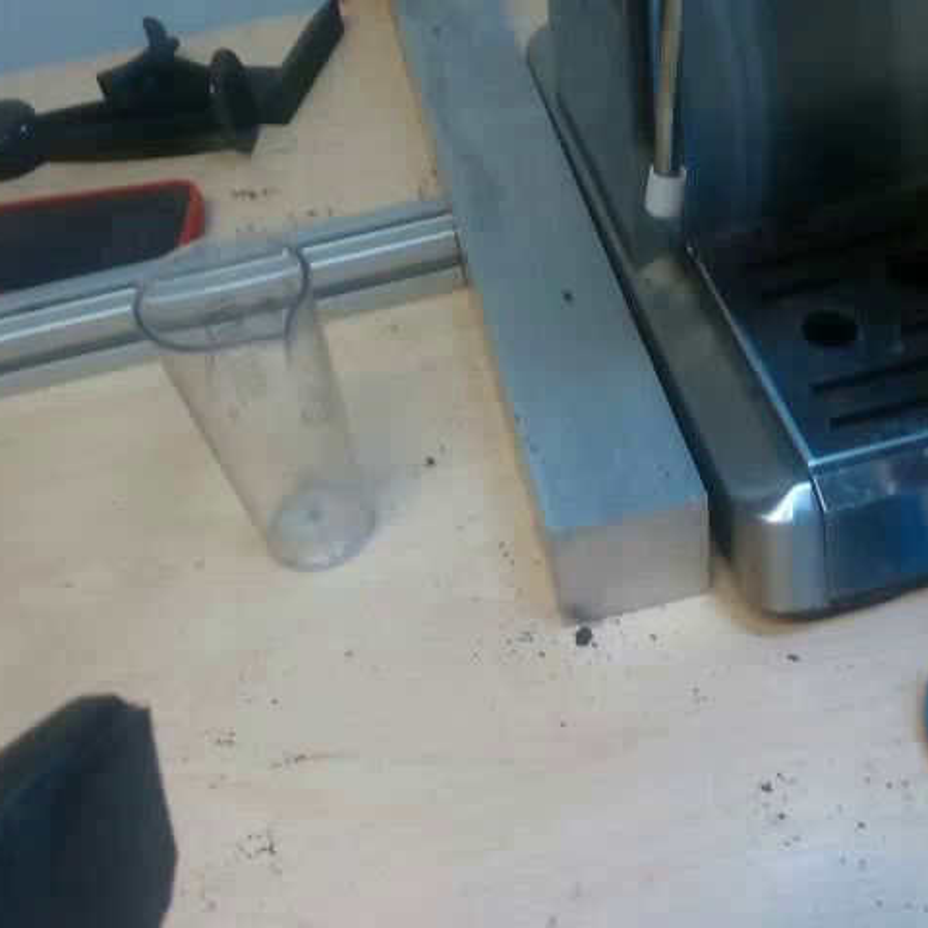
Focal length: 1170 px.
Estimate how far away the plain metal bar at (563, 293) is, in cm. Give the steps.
True span: about 4.9 cm
Endpoints: (483, 315), (615, 279)
Span in pixels = sqrt((615 - 483)^2 + (315 - 279)^2) = 137 px
Depth = focal length * true span / span in pixels = 1170 * 4.9 / 137 = 41.8 cm
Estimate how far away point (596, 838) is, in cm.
33.3
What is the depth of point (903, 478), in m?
0.348
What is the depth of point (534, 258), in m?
0.432
